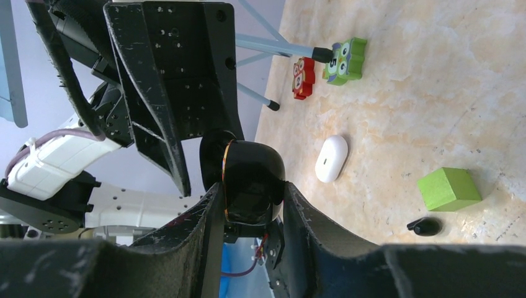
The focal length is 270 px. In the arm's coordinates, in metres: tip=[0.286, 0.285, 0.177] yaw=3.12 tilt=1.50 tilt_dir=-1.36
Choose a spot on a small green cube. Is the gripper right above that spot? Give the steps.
Small green cube: pixel (448, 189)
Spot straight below the gripper: (445, 209)
Error right in the image ≈ 0.011 m
Error up in the image ≈ 0.010 m
Image right, in the arm's axes = (cos(yaw), sin(yaw)) = (cos(3.12), sin(3.12)) = (-1.000, 0.022)
Image up, in the arm's axes = (-sin(yaw), cos(yaw)) = (-0.022, -1.000)
Move = error right × image right + error up × image up = 0.011 × (-1.000, 0.022) + 0.010 × (-0.022, -1.000) = (-0.011, -0.010) m
Goal = tip + move = (0.286, 0.285) + (-0.011, -0.010) = (0.275, 0.275) m
Length of the move = √((-0.011)² + (-0.010)²) = 0.015 m
Lined up (within 0.02 m)? 0.015 < 0.02, so yes
